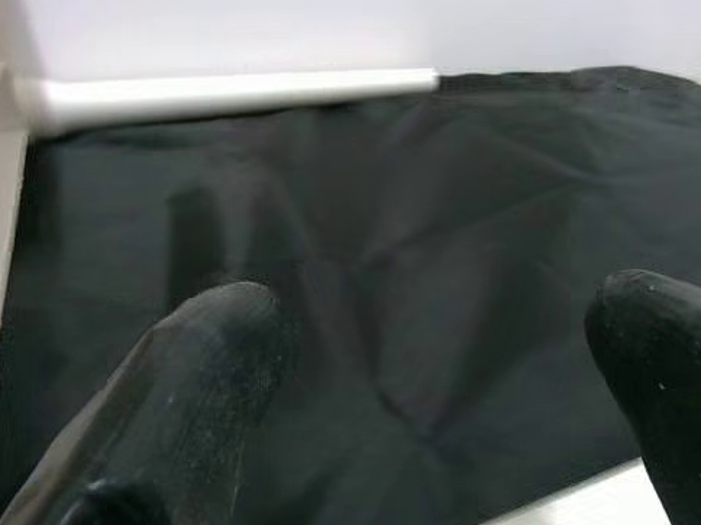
### In this picture, how far from the camera is the spot at [217, 292] in mm? Roughly is fine. Say it as you would aloud.
Eighty-eight millimetres.

### How far from the camera would you say the spot at [76, 101] is in mm? Roughly is fine. Say it as you would aloud.
Four hundred fifty-three millimetres.

### Which is farther from the spot the photo was taken from, the spot at [662, 326] or the spot at [164, 213]?
The spot at [164, 213].

### Distance from camera: which is greater, the spot at [593, 223] or the spot at [458, 508]?
The spot at [593, 223].

### How far is the spot at [619, 219] from me, looking through this camera in mm? Roughly is fine. Say it as you would aloud.
Three hundred forty millimetres.

### Estimate how far the spot at [458, 508] lies from the spot at [662, 326] in the physical scene. In mm, please. Roughly is fine. Say it as you would aloud.
One hundred twelve millimetres.

### Estimate, in the real 3D scene, the distance from the spot at [619, 219] to the spot at [593, 223]. In mm, please. Roughly is fine. Say it as you would aloud.
Nineteen millimetres.

